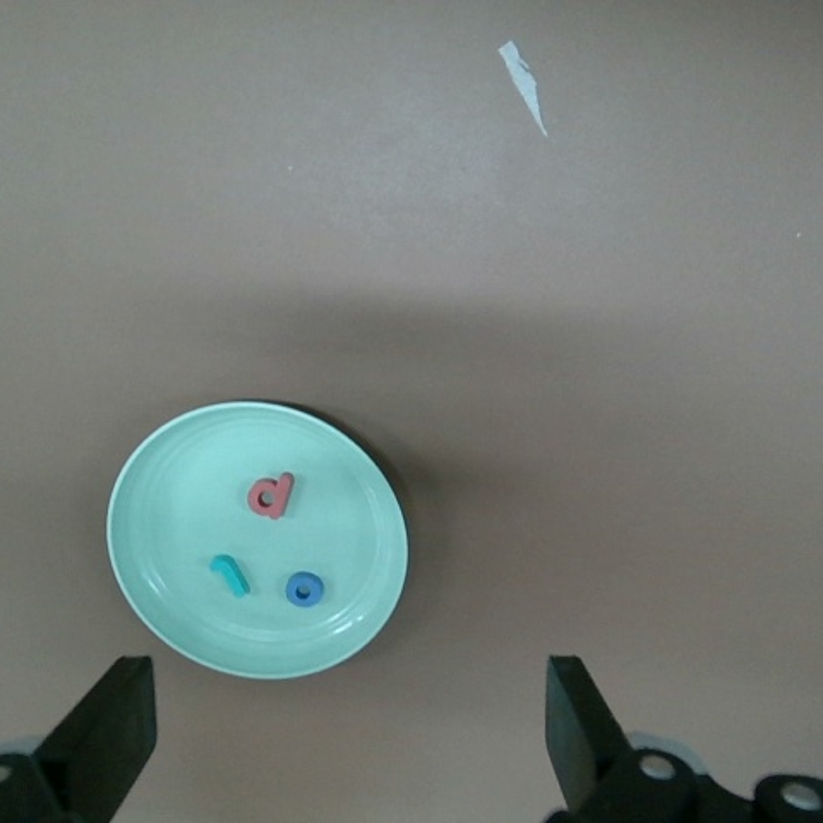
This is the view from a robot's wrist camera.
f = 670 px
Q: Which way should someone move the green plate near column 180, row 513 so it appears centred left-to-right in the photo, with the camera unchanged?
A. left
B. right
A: B.
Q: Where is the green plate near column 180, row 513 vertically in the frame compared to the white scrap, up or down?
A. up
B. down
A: B.
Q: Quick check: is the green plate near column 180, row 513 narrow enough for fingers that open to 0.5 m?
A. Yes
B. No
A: A.
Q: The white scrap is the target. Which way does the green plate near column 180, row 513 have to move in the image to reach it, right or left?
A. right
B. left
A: A.
